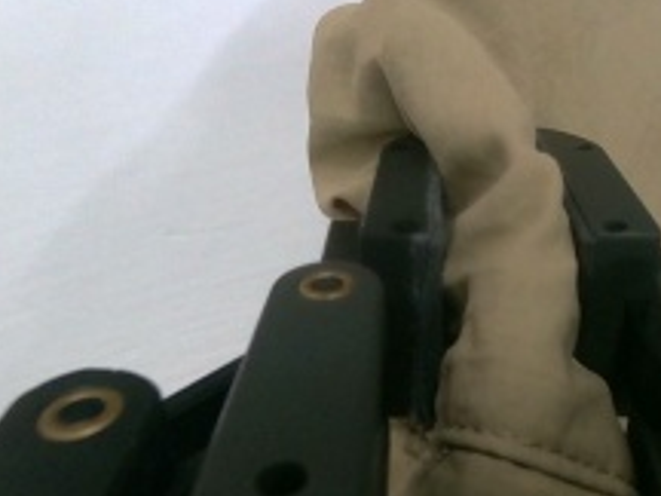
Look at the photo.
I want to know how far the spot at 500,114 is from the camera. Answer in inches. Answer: 3.9 inches
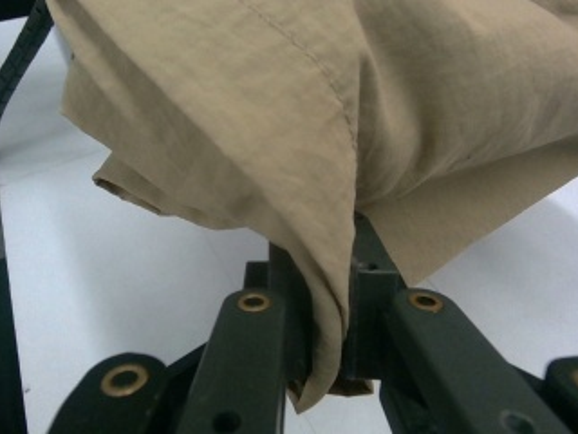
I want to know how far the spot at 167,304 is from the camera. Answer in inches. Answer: 8.1 inches
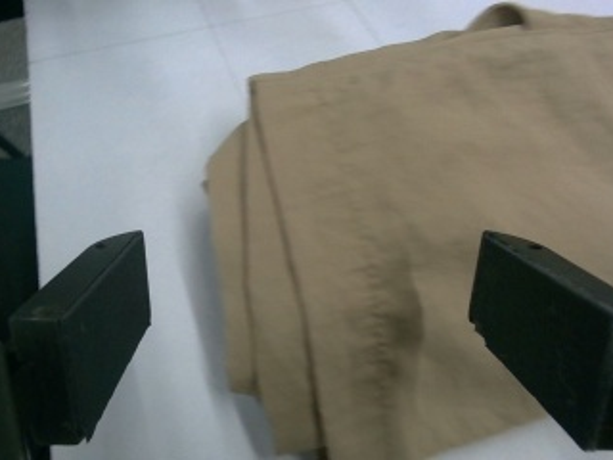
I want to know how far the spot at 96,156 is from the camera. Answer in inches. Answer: 7.6 inches
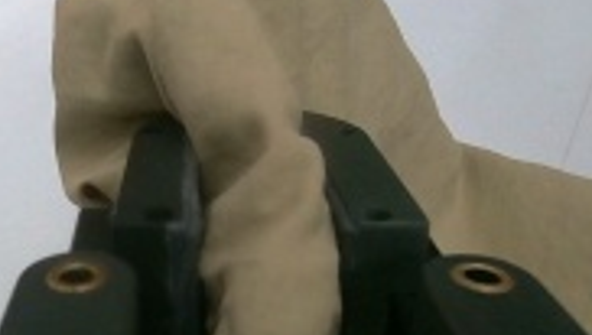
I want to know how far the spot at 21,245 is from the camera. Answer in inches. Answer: 9.8 inches
